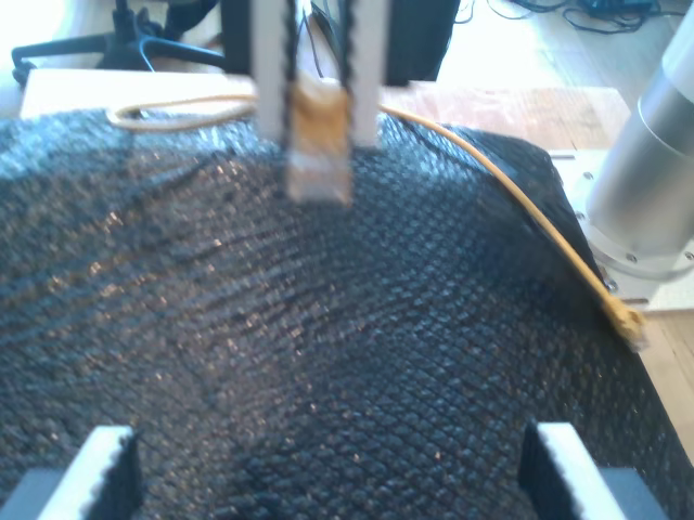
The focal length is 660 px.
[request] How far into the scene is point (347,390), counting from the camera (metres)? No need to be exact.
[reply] Estimated at 0.38m.
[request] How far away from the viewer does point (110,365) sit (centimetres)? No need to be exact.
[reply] The camera is 37cm from point (110,365).
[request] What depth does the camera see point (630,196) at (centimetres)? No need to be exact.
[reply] It's about 53cm away.
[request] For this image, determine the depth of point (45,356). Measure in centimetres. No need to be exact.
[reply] Point (45,356) sits about 36cm away.
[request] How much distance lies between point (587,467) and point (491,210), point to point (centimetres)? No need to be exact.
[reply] About 38cm.
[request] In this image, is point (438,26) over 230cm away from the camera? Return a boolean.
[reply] false
